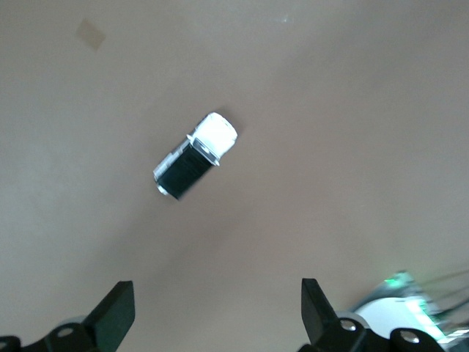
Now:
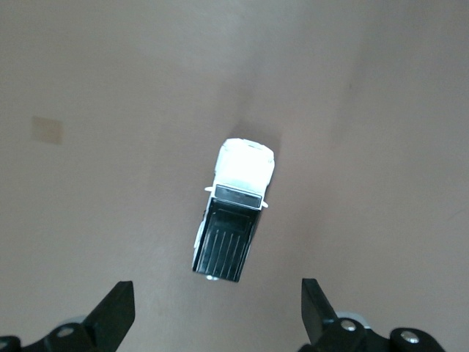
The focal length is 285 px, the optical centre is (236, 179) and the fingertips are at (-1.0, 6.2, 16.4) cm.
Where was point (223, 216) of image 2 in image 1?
[191, 158]
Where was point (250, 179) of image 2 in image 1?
[216, 144]
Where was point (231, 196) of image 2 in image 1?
[201, 149]
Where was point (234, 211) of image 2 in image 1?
[199, 158]
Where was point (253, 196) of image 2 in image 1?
[214, 155]
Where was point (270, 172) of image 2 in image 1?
[229, 146]
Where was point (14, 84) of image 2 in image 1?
out of view
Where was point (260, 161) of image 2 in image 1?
[227, 136]
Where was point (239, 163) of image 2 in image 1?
[214, 131]
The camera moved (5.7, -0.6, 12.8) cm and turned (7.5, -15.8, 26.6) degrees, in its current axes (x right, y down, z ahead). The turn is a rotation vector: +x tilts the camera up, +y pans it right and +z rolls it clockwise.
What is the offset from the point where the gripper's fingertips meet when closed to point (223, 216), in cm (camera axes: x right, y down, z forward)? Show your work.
Same point in image 1: (191, 158)
Lens distortion: small
Without the rotation = (191, 158) rotated by (-7.5, 15.8, -26.6) degrees = (271, 199)
Shift in x = 271 - 223 = 48 px
Pixels from centre = 271 - 236 = 35 px
Depth = (focal length * move right - pixels from centre * move ahead) / shift = (285 * 5.7 - 35 * 12.8) / 48 = (1624.5 - 448) / 48 = 1176.5 / 48 = 24.5 cm
Right of the camera = (x - centre x) * depth / focal length = (223 - 236) * 24.5 / 285 = -1.1 cm
Down from the camera = (y - centre y) * depth / focal length = (216 - 179) * 24.5 / 285 = 3.2 cm
From the fingertips = (right, down, depth) - fingertips = (-1.1, 3.2, 24.5) - (-1.0, 6.2, 16.4) = (-0.1, -3.0, 8.1) cm
Between the fingers? no
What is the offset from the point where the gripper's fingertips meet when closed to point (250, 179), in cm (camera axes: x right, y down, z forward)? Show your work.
Same point in image 1: (216, 144)
Lens distortion: small
Without the rotation = (216, 144) rotated by (-7.5, 15.8, -26.6) degrees = (287, 175)
Shift in x = 287 - 250 = 37 px
Pixels from centre = 287 - 236 = 51 px
Depth = (focal length * move right - pixels from centre * move ahead) / shift = (285 * 5.7 - 51 * 12.8) / 37 = (1624.5 - 652.8) / 37 = 971.7 / 37 = 26.3 cm
Right of the camera = (x - centre x) * depth / focal length = (250 - 236) * 26.3 / 285 = 1.3 cm
Down from the camera = (y - centre y) * depth / focal length = (179 - 179) * 26.3 / 285 = 0.0 cm
From the fingertips = (right, down, depth) - fingertips = (1.3, 0.0, 26.3) - (-1.0, 6.2, 16.4) = (2.3, -6.2, 9.9) cm
Between the fingers? no
